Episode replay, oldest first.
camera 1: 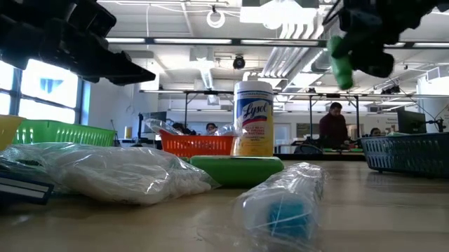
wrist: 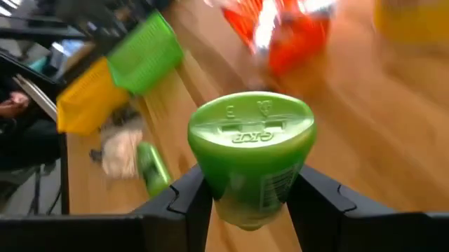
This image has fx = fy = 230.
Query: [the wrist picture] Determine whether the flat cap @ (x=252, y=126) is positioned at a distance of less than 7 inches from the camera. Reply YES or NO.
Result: YES
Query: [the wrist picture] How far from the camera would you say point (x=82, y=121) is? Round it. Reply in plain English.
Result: 18 inches from the camera.
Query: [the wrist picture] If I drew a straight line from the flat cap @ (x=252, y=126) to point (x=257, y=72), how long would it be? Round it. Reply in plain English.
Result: approx 12 inches
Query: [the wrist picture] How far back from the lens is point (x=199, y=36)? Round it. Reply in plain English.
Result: Point (x=199, y=36) sits about 18 inches away.
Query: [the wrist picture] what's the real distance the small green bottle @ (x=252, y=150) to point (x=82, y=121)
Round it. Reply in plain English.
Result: Looks like 20 inches.
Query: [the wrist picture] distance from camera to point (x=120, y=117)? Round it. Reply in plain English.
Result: It's about 17 inches away.
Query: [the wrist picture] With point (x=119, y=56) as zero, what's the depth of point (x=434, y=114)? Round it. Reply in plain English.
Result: Around -10 inches, I think.
